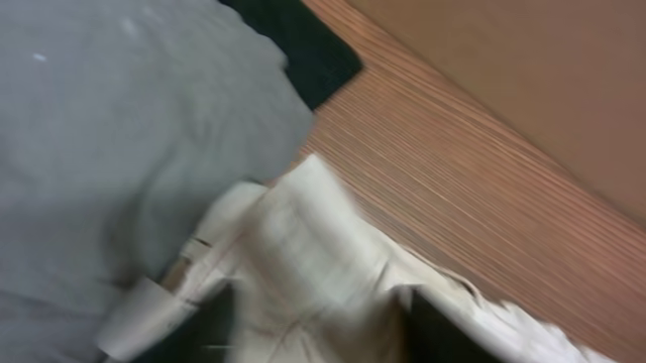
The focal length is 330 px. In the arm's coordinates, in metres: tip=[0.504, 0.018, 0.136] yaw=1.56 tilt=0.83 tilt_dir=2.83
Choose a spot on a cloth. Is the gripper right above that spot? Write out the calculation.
Cloth: at (155, 112)
Where the gripper would land: (262, 295)
Gap right in the picture ≈ -0.075 m
Gap up in the picture ≈ 0.107 m
Picture right, in the arm's axes = (cos(yaw), sin(yaw)) = (cos(1.56), sin(1.56)) = (0.011, 1.000)
Picture up, in the arm's axes = (-sin(yaw), cos(yaw)) = (-1.000, 0.011)
Move = gap right × picture right + gap up × picture up = -0.075 × (0.011, 1.000) + 0.107 × (-1.000, 0.011) = (-0.108, -0.074) m
Goal = tip + move = (0.504, 0.018) + (-0.108, -0.074) = (0.396, -0.056) m
Length of the move = √((-0.108)² + (-0.074)²) = 0.131 m
Lined up (within 0.02 m)? 0.131 ≥ 0.02, so no
